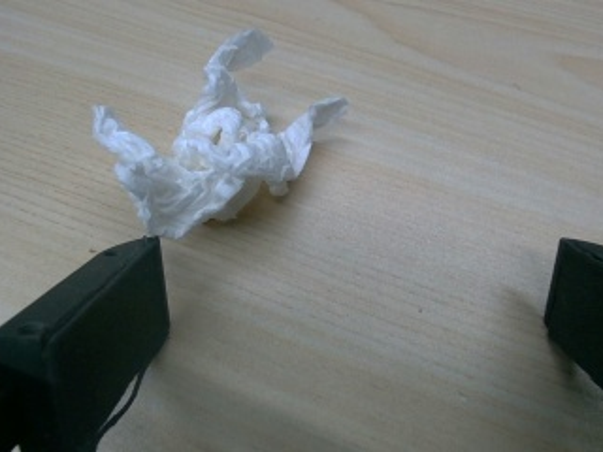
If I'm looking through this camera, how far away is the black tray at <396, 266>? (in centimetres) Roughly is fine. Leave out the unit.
not visible
